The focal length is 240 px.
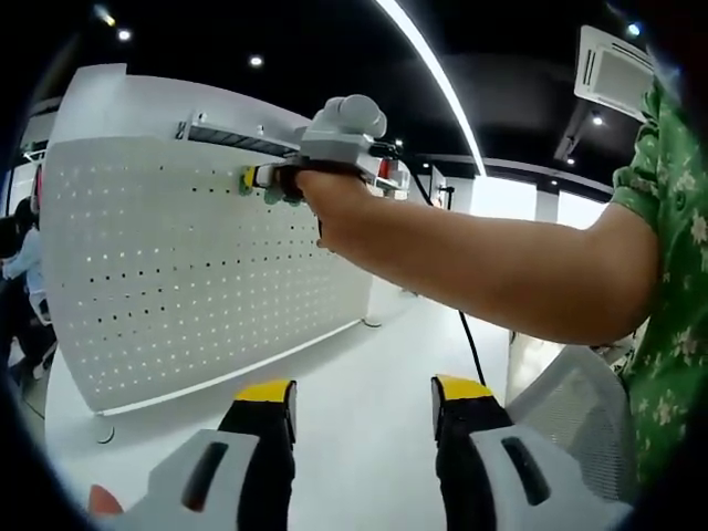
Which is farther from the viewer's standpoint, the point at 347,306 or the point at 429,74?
the point at 429,74

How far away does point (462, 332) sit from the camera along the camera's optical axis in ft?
2.143

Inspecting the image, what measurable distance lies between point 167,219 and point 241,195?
11.7 cm

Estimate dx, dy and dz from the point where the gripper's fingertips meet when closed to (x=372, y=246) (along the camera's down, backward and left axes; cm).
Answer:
(-6.9, -5.4, -1.2)

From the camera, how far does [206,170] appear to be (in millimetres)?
241

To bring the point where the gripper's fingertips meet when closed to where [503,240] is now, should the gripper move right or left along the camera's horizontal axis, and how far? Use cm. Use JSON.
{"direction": "right", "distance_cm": 10.0}

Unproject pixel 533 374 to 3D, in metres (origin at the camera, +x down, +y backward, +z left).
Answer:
(1.026, -1.678, -1.723)

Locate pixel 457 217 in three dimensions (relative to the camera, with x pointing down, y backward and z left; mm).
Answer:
(-39, -158, -71)

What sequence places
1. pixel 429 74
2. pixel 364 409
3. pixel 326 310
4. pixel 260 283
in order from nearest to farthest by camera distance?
pixel 364 409 < pixel 260 283 < pixel 326 310 < pixel 429 74

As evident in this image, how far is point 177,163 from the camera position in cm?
20.3

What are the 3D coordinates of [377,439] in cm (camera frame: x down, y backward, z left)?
(23.8, -26.8, -2.5)

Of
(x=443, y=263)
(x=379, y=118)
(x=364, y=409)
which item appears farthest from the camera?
(x=364, y=409)

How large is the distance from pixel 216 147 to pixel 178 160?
2.27 inches

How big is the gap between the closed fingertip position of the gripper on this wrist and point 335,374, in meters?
0.327

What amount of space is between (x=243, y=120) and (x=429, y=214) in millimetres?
3098

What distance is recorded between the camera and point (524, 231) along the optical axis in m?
0.133

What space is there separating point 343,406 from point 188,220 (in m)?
0.357

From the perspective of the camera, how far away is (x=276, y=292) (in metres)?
0.396

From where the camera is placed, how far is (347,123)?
18.1cm

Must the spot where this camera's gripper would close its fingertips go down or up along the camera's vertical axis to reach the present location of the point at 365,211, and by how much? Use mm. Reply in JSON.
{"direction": "up", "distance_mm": 97}

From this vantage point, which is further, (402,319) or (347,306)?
(402,319)

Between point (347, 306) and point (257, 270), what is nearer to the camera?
point (257, 270)

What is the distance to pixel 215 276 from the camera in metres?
0.293

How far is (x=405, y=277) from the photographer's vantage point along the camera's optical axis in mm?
173

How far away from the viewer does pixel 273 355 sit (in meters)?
0.420

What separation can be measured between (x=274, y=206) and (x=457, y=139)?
478.6 cm

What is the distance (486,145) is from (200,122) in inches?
189.05
